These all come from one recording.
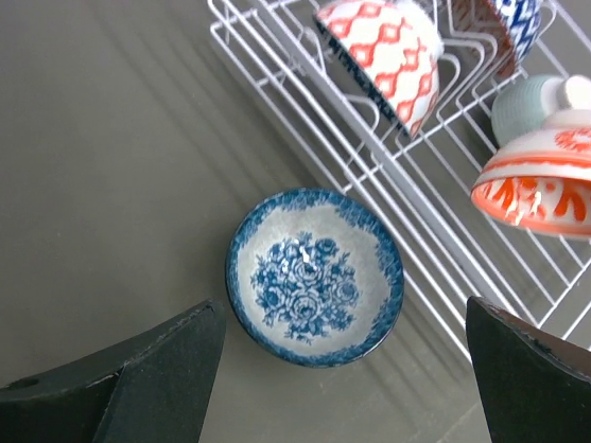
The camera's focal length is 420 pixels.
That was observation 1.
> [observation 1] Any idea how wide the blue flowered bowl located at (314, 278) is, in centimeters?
I'd put it at 11.8 centimeters.
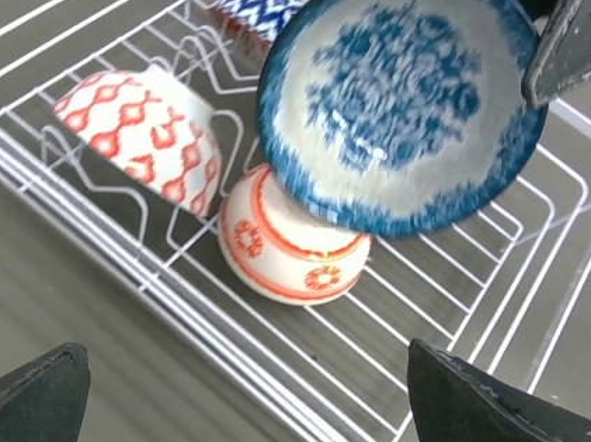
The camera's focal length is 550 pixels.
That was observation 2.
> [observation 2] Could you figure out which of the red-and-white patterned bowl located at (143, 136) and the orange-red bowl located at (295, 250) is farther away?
Farther: the orange-red bowl
